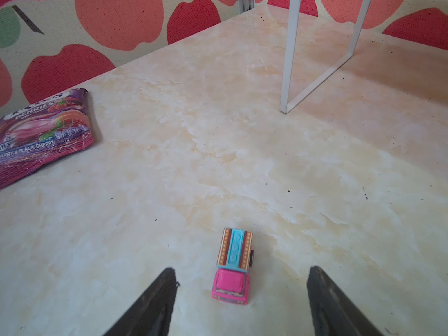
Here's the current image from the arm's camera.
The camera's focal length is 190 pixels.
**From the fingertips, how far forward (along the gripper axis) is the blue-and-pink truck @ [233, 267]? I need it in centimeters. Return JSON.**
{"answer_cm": 4.1}

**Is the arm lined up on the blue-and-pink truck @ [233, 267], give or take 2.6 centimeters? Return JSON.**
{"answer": false}

